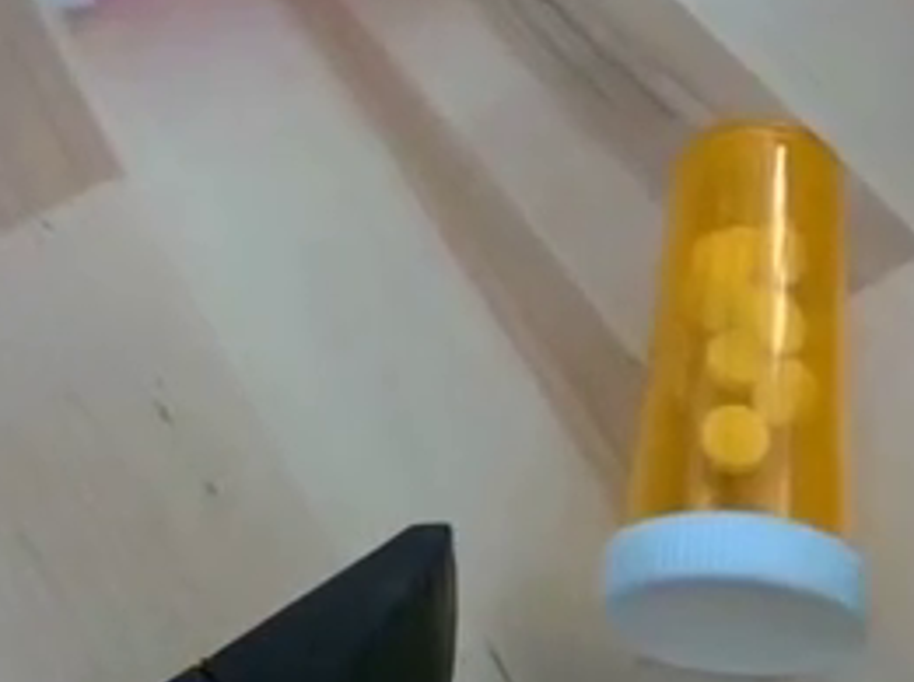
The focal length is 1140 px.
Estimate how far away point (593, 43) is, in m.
0.18
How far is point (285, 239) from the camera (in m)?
0.16
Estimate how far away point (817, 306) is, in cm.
13.1
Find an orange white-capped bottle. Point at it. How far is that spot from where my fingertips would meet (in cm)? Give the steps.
Where the fingertips would meet: at (694, 572), depth ≈ 11.0 cm
Orange white-capped bottle: at (737, 571), depth ≈ 10.9 cm
Forward = object depth - fingertip depth = 10.9 - 11.0 = -0.1 cm
Right of the fingertips ≈ 0.4 cm
Down from the fingertips ≈ 0.0 cm
Total distance = sqrt(forward^2 + right^2 + down^2) = sqrt((-0.1)^2 + 0.4^2 + 0.0^2) = 0.4 cm
